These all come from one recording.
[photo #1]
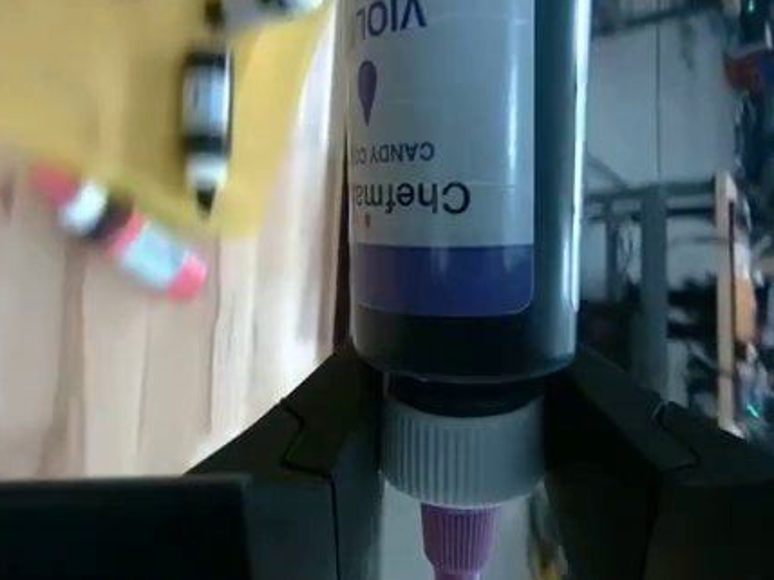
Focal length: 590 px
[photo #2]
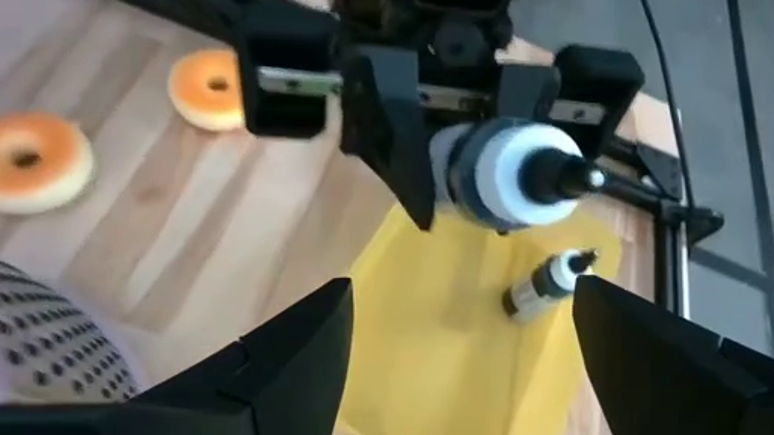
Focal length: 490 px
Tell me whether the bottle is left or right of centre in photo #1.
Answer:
Left
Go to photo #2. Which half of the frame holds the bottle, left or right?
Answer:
Right
